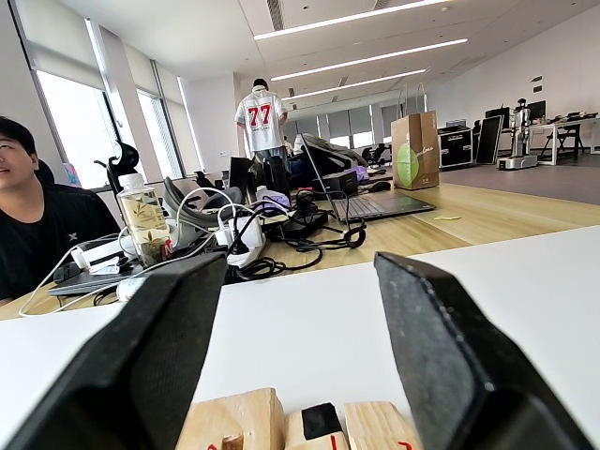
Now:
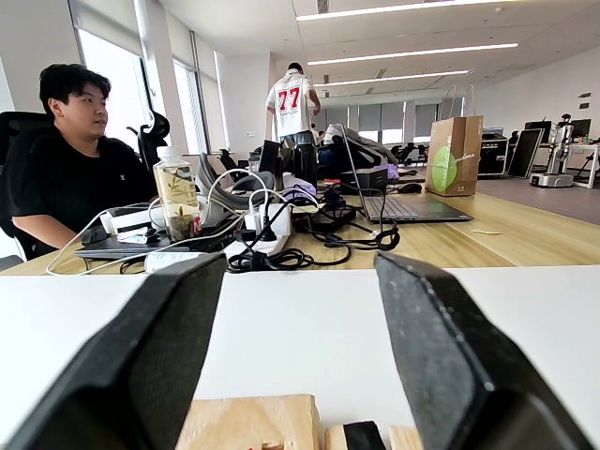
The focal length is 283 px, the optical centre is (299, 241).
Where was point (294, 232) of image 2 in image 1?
[269, 243]
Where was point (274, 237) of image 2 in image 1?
[246, 249]
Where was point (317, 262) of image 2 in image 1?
[289, 268]
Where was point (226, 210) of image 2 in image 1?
[198, 230]
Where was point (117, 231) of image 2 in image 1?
[90, 264]
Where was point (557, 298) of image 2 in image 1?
[508, 269]
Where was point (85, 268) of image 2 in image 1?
[59, 305]
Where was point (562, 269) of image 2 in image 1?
[515, 242]
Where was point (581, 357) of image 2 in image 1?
[528, 319]
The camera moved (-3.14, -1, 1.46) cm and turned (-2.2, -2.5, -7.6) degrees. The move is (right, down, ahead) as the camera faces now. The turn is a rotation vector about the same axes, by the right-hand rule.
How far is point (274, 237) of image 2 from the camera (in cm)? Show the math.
Match in image 1: (246, 249)
Lens distortion: small
Without the rotation = (246, 249) rotated by (2.2, 2.5, 7.6) degrees = (259, 232)
Shift in x = 259 - 274 = -15 px
Pixels from centre = 259 - 299 = -40 px
Depth = (focal length · move right - pixels from centre · move ahead) / shift = (283 · (-3.14) - (-40) · 1.46) / (-15) = (-888.62 - (-58.4)) / (-15) = -830.22 / (-15) = 55.3 cm
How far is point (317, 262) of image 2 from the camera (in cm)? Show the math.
Match in image 1: (289, 268)
Lens distortion: small
Without the rotation = (289, 268) rotated by (2.2, 2.5, 7.6) degrees = (299, 256)
Shift in x = 299 - 317 = -18 px
Pixels from centre = 299 - 299 = 0 px
Depth = (focal length · move right - pixels from centre · move ahead) / shift = (283 · (-3.14) - 0 · 1.46) / (-18) = (-888.62 - 0) / (-18) = -888.62 / (-18) = 49.4 cm
